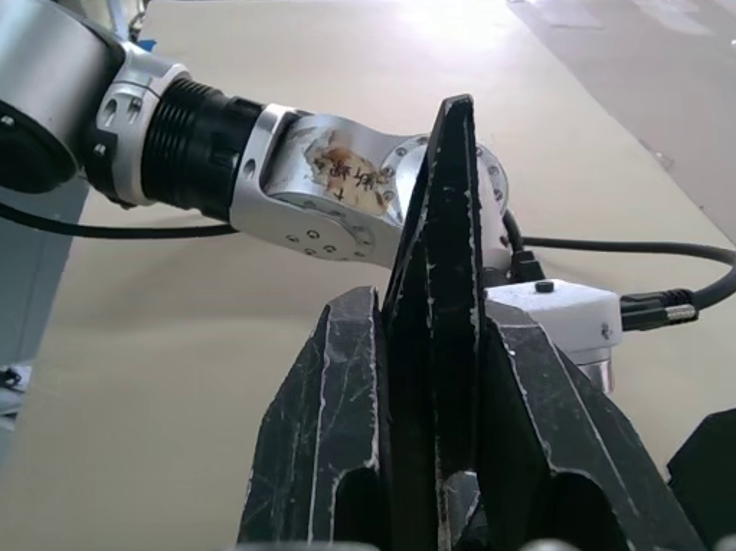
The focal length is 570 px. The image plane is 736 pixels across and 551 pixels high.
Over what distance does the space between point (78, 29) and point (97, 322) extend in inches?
5.33

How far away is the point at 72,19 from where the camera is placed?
0.232m

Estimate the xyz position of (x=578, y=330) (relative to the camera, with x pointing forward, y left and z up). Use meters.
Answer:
(0.145, -0.054, -0.014)

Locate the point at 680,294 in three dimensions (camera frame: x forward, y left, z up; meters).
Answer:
(0.167, -0.094, -0.006)

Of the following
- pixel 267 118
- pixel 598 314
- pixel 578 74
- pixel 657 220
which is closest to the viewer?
pixel 598 314

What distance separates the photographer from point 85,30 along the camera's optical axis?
0.768 ft

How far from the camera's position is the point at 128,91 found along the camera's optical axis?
0.235m

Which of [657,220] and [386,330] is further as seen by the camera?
[657,220]

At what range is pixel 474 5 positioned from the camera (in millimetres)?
625

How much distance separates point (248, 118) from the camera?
245mm

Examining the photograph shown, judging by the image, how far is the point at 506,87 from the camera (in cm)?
48.5

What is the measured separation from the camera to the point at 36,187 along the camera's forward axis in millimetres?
247

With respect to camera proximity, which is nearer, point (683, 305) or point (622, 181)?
point (683, 305)

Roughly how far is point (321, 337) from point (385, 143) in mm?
191

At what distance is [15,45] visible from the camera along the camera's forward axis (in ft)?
0.707

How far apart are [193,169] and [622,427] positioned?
217mm

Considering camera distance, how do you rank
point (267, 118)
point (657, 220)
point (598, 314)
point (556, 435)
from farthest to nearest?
point (657, 220) > point (267, 118) > point (598, 314) > point (556, 435)

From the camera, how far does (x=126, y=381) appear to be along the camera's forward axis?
257 millimetres

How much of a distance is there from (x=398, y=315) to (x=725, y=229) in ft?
1.174

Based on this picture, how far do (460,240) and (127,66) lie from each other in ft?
0.714

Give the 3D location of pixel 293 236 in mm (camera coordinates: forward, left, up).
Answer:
(260, 34, 18)

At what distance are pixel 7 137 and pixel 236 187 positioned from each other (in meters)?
0.089

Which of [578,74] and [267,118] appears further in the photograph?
[578,74]
